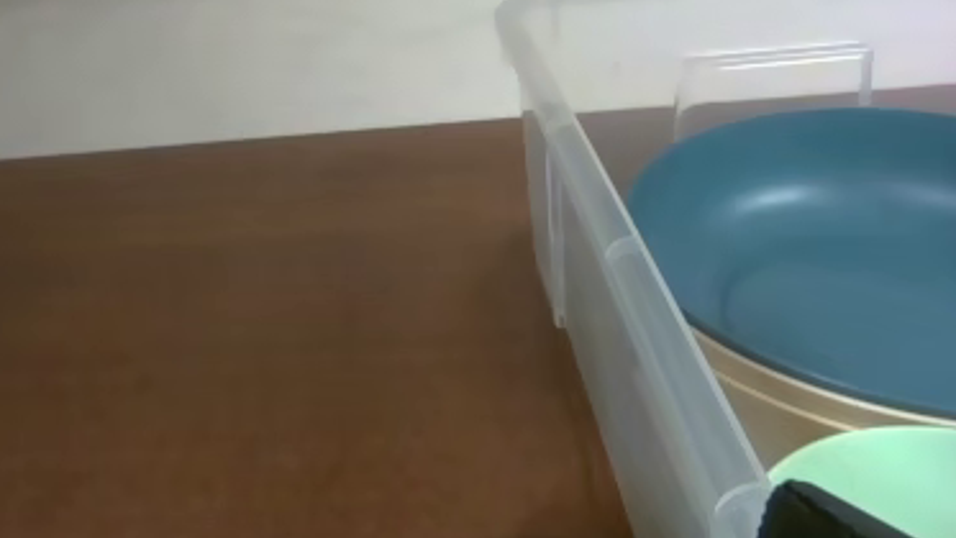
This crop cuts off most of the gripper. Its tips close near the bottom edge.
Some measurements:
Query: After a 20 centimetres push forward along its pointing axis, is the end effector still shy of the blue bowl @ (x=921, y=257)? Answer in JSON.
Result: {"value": true}
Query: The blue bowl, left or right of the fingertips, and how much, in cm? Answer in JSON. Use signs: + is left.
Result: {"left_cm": -24.2}
